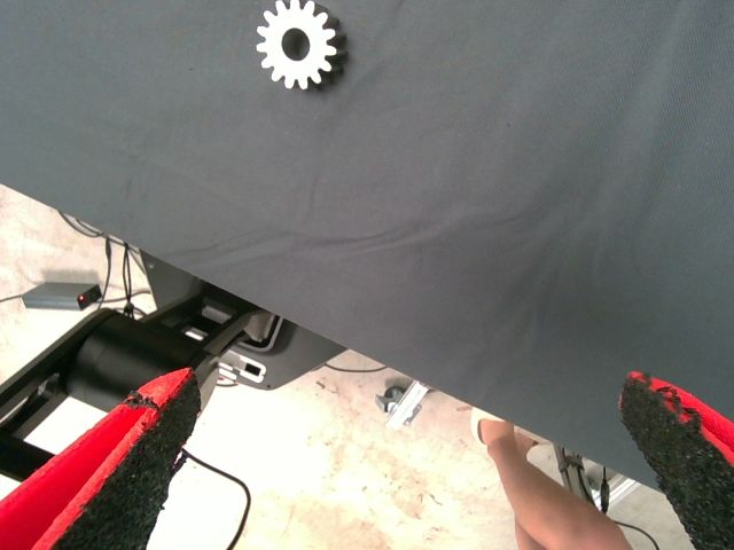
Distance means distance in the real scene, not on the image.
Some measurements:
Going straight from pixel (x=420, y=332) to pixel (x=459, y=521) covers 204.1 centimetres.
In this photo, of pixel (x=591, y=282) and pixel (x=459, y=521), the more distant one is pixel (x=459, y=521).
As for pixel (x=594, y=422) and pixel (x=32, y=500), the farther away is pixel (x=594, y=422).
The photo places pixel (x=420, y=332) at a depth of 30.6 centimetres.
